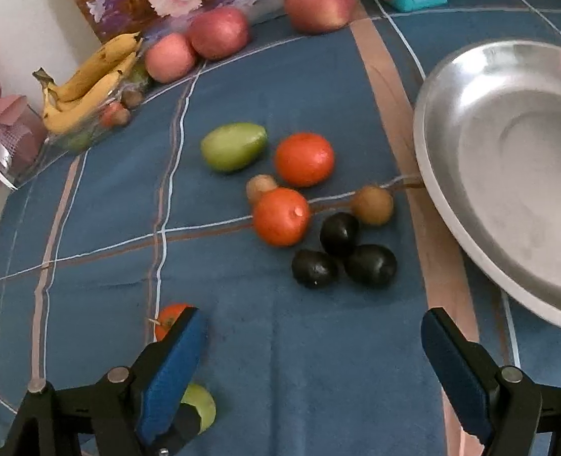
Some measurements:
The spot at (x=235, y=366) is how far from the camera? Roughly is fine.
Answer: That's 7 in.
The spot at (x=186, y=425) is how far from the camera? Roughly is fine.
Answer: That's 5 in.
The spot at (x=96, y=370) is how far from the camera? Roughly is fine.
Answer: That's 9 in.
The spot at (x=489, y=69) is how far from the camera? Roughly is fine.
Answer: That's 7 in.
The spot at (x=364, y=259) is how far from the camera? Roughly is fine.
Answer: That's 6 in.
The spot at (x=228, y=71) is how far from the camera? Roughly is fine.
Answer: That's 13 in.
